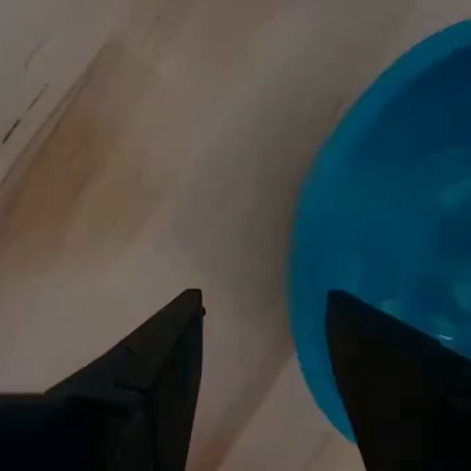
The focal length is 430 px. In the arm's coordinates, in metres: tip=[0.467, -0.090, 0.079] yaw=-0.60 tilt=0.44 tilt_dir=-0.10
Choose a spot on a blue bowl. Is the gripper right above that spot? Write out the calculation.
Blue bowl: at (466, 203)
Going straight down, the gripper lands at: (196, 263)
Offset right in the image ≈ 0.107 m
Offset up in the image ≈ 0.024 m
Image right, in the arm's axes = (cos(yaw), sin(yaw)) = (cos(-0.60), sin(-0.60)) = (0.825, -0.565)
Image up, in the arm's axes = (-sin(yaw), cos(yaw)) = (0.565, 0.825)
Move = offset right × image right + offset up × image up = 0.107 × (0.825, -0.565) + 0.024 × (0.565, 0.825) = (0.102, -0.041) m
New position = tip + move = (0.467, -0.090) + (0.102, -0.041) = (0.569, -0.131) m
Length of the move = √(0.102² + (-0.041)²) = 0.110 m
Lined up (within 0.02 m)? 0.110 ≥ 0.02, so no
